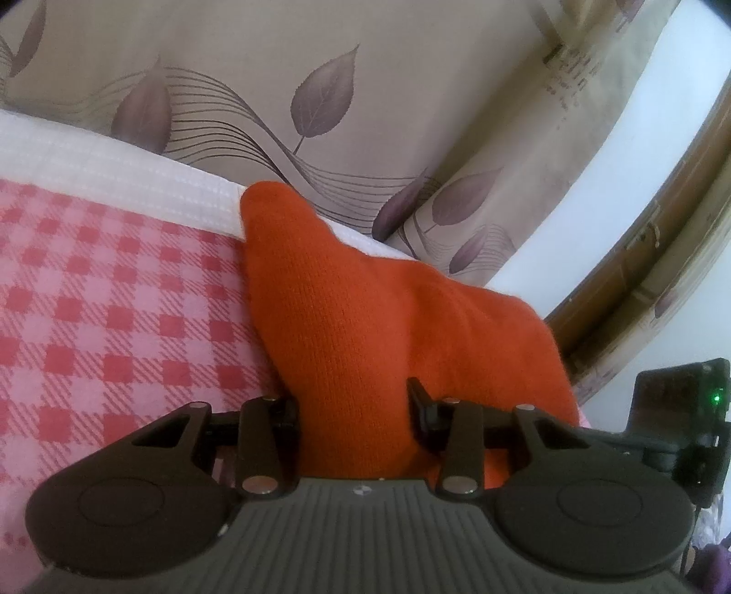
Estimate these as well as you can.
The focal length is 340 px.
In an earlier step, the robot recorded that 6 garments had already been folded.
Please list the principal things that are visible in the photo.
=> Orange fabric, pink checked cloth, leaf-patterned beige surface, black gripper
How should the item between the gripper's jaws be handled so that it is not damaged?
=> It should be held firmly but gently, without pulling or snagging the soft fabric.
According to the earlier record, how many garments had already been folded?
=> 6 garments
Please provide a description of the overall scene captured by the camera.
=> A black gripper is in the foreground, with a rust-orange piece of fabric bunched up between its jaws. Beneath and to the left lies a pink checked cloth with a white area along its far edge. Behind it is a beige surface decorated with leaves and fine curving lines.
Next, the distance between the spot at <551, 461> and the pink checked bedspread at <114, 320>. Answer in a sentence.
=> It's about 0.17 m.
